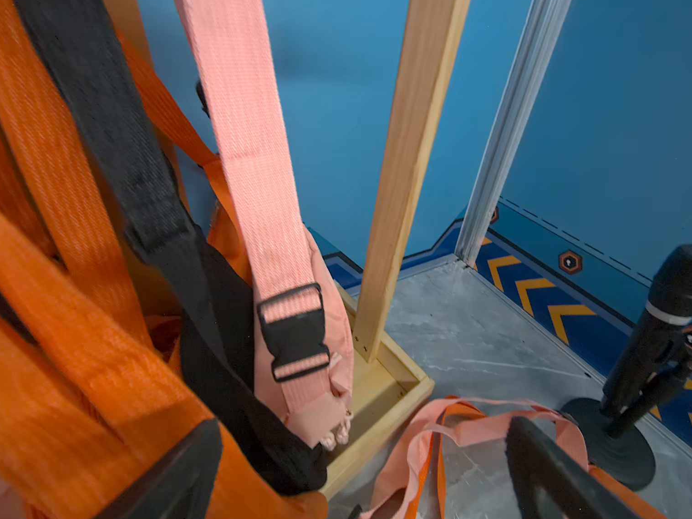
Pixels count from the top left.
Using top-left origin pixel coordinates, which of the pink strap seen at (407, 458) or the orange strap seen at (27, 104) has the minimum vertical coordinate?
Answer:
The orange strap
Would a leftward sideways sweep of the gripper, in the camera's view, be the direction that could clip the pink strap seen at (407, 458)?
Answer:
No
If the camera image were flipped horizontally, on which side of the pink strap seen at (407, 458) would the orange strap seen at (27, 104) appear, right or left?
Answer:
Right
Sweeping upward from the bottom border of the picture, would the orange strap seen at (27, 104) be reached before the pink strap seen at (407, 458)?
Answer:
No
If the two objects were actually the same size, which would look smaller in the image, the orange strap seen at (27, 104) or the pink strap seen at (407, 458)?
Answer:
The pink strap
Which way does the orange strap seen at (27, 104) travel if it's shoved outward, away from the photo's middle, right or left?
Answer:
Left
